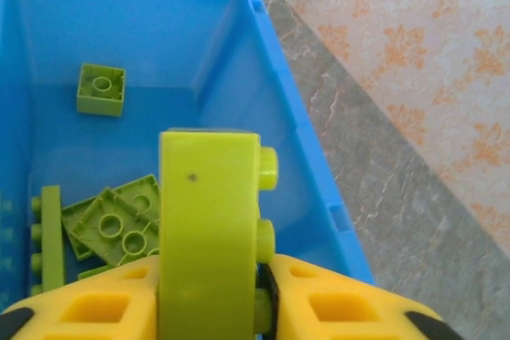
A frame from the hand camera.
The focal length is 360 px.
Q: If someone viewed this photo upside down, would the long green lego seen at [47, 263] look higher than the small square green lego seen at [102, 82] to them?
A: Yes.
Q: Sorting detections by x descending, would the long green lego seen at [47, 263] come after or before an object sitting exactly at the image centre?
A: After.
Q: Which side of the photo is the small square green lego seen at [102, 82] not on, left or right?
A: Right.
